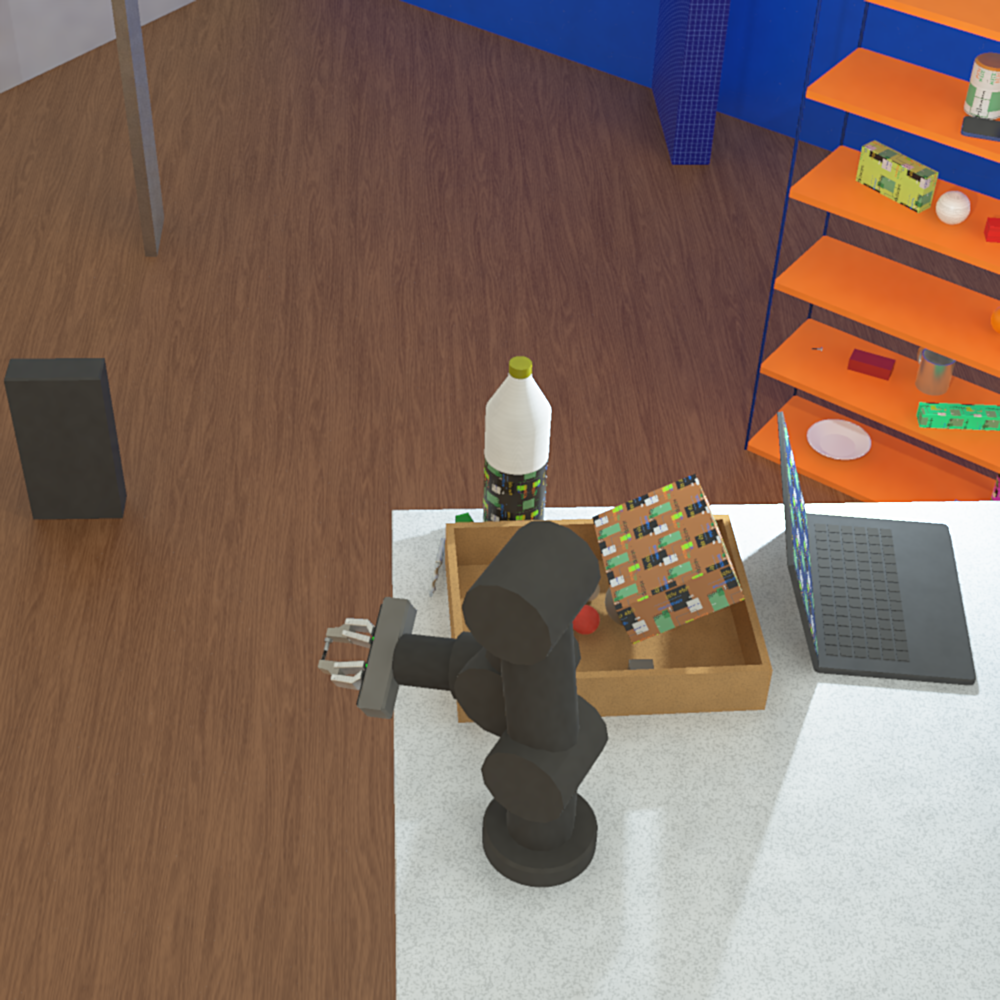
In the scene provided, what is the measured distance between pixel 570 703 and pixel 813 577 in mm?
653

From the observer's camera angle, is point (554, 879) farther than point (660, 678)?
No

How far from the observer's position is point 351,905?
113.88 inches

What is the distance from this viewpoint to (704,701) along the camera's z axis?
2.12 m

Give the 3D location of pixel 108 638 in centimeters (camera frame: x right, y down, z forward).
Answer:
(-80.0, 28.3, 335.9)

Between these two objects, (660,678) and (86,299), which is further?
(86,299)

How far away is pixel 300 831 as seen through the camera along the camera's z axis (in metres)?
3.01

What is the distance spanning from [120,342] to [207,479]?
59.3cm

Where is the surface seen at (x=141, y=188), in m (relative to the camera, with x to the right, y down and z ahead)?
(-0.933, -0.811, 4.280)

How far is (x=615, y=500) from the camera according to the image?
372.8 cm

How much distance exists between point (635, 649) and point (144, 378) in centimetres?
214.7

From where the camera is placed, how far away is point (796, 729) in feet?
6.95

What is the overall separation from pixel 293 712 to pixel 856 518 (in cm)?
129.3

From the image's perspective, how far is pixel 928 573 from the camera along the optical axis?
7.638 feet

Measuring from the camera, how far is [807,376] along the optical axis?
12.123 feet

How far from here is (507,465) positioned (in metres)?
2.24

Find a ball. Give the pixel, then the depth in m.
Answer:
(586, 620), 2.204 m

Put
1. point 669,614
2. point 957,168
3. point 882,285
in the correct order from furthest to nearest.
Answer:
point 957,168
point 882,285
point 669,614
